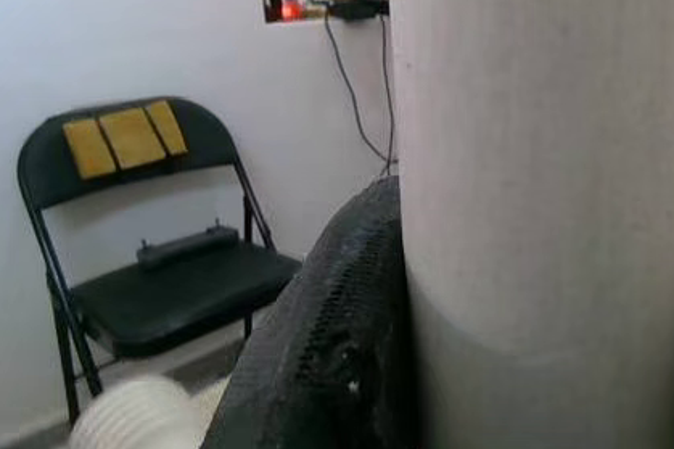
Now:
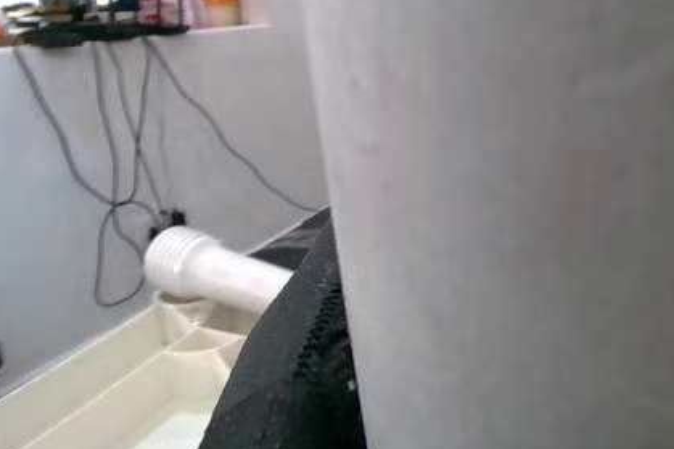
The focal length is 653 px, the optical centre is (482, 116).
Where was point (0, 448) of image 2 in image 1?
hidden
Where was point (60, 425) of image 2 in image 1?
hidden
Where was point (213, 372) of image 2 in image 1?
hidden
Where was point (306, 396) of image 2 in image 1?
on the gripper
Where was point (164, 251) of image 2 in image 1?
hidden
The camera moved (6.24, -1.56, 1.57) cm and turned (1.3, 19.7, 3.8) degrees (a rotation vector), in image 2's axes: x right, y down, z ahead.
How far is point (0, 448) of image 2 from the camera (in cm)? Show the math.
Match in image 1: hidden, so can't triangulate
Depth by eye ≈ 31.0 cm
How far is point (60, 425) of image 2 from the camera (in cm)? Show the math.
Match in image 1: hidden, so can't triangulate
Depth by eye ≈ 31.4 cm
